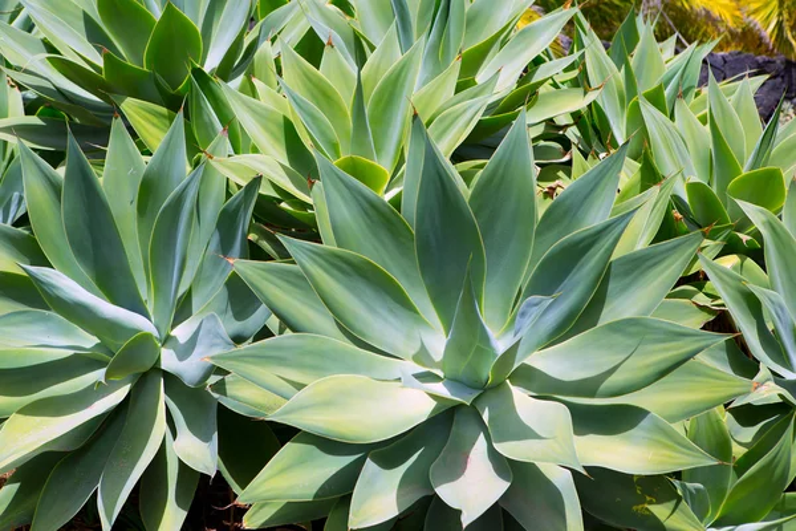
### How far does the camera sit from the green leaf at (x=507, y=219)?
The depth is 2.1 meters.

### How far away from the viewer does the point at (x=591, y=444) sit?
Its depth is about 2.0 meters.

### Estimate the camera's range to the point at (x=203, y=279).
About 2.2 meters.

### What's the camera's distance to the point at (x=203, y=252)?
That's 2.2 meters.

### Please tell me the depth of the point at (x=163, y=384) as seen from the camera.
It's about 2.2 meters away.

